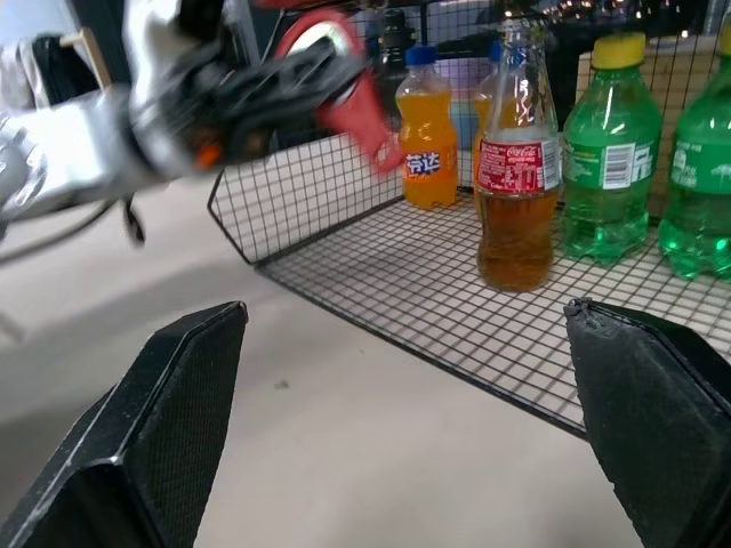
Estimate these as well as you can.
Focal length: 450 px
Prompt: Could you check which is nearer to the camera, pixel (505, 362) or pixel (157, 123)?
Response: Pixel (157, 123)

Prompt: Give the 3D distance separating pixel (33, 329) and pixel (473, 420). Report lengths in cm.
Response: 35.9 cm

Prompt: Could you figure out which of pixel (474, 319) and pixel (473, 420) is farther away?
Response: Pixel (474, 319)

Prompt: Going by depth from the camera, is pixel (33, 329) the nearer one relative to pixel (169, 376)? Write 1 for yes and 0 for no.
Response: 0

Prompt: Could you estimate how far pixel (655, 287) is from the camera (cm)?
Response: 31.1 cm

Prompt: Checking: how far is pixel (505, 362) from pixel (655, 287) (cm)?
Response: 13.5 cm

